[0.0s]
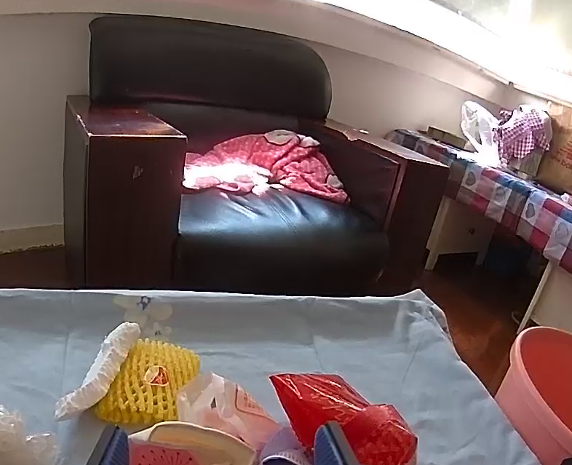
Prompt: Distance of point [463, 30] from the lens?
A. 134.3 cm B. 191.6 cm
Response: B

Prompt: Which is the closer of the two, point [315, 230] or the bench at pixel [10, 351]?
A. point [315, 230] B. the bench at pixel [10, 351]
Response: B

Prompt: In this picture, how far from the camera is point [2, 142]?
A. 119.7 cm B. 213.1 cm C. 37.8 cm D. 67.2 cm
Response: A

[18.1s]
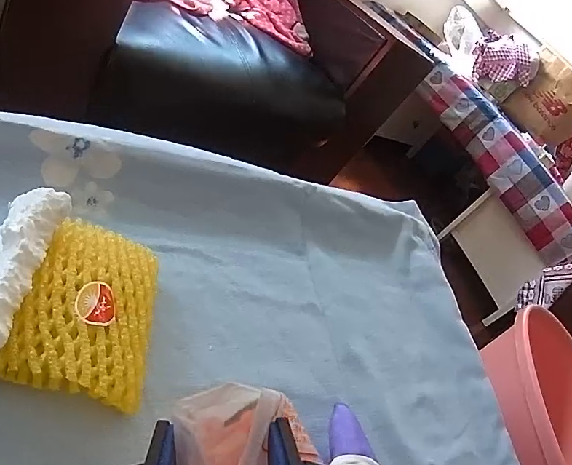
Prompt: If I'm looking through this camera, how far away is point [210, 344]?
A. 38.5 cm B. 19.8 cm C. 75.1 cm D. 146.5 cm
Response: B

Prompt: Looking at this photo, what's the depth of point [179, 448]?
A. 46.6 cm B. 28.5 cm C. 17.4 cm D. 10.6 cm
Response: D

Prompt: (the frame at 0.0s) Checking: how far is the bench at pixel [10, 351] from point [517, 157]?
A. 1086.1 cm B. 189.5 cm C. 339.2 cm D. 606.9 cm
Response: B

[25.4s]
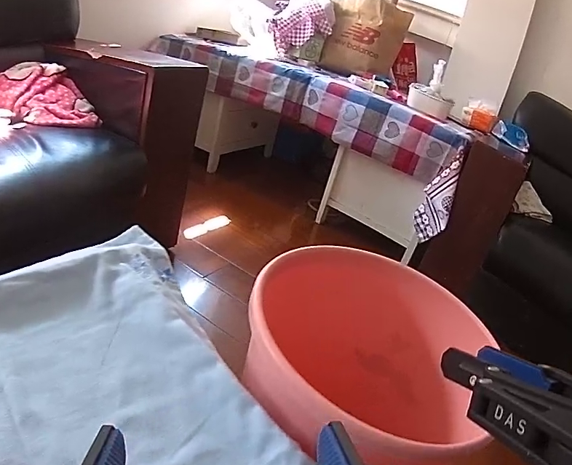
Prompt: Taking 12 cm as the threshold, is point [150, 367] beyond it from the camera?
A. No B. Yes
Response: B

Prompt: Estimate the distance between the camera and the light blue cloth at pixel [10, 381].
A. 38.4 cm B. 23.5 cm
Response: B

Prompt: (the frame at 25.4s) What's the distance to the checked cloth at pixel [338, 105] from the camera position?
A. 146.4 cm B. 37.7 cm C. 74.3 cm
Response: A

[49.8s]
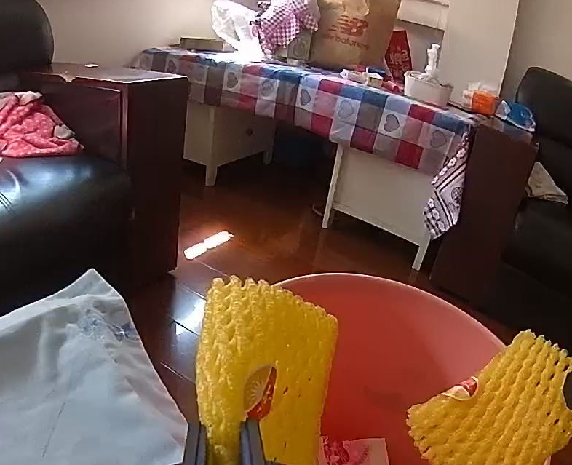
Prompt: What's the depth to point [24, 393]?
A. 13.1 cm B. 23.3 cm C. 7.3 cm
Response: B

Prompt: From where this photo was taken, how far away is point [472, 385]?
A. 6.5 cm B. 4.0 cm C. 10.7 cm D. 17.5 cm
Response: D

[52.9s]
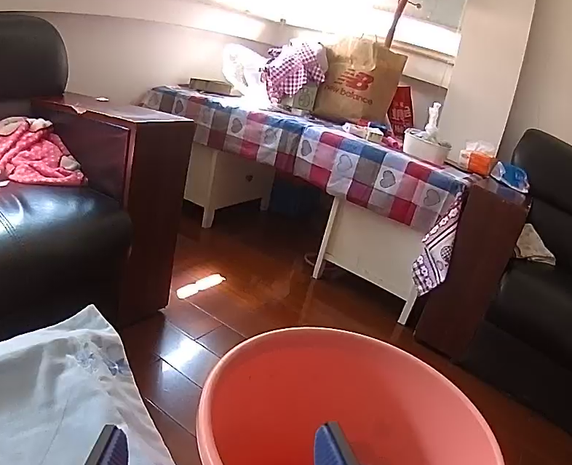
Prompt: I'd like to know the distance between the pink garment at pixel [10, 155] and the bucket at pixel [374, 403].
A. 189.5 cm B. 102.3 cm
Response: B

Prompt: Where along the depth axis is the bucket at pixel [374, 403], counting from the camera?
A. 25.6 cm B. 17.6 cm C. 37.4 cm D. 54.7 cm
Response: C

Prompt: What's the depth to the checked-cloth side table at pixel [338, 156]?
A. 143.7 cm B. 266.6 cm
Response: A

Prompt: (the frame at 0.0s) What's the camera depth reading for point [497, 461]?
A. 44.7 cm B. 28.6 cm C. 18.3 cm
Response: B

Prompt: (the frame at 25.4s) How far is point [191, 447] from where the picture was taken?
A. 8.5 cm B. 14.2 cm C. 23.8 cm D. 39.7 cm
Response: C

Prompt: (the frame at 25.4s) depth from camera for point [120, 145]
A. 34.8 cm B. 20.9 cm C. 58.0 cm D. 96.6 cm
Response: D

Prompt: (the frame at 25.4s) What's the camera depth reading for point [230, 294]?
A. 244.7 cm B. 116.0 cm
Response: B

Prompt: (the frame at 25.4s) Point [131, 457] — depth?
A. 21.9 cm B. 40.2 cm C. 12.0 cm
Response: A

